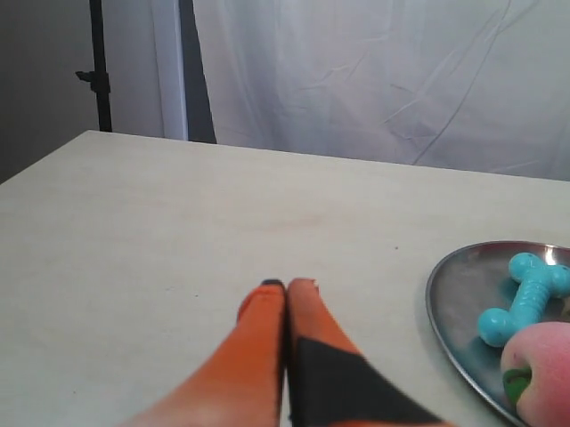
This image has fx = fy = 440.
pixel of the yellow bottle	No yellow bottle visible.
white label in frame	False.
nearer the camera, pixel (351, 253) or pixel (547, 114)	Pixel (351, 253).
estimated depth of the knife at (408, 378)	No knife in view.
plate (x, y)	(463, 285)
